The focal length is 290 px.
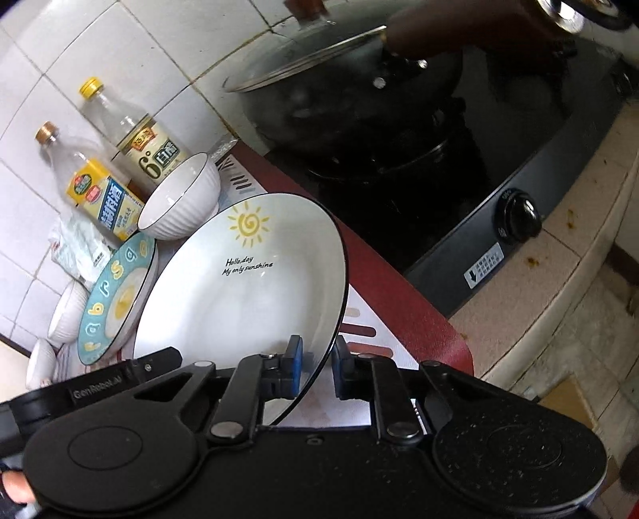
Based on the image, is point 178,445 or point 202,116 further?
point 202,116

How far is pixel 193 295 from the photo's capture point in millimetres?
230

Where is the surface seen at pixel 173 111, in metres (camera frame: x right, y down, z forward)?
(-0.195, -0.231, 0.330)

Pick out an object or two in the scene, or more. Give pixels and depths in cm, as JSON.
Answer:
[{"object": "blue plate", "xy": [116, 296], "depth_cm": 38.2}]

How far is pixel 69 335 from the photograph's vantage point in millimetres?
410

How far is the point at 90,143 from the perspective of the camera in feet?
0.960

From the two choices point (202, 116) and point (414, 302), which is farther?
point (202, 116)

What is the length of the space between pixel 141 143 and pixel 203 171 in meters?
0.120

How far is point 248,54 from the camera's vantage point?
319 millimetres

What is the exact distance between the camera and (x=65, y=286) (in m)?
0.400

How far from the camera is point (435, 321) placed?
0.556 feet

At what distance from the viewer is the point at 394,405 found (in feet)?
0.221

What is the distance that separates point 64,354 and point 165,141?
0.484 m

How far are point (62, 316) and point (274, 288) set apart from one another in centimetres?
49.8

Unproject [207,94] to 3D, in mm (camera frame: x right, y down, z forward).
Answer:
(-149, -256, 335)

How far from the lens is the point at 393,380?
80mm

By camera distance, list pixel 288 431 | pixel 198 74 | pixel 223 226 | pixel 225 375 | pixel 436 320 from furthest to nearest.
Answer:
pixel 198 74 → pixel 223 226 → pixel 436 320 → pixel 225 375 → pixel 288 431

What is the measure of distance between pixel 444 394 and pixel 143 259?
0.428 meters
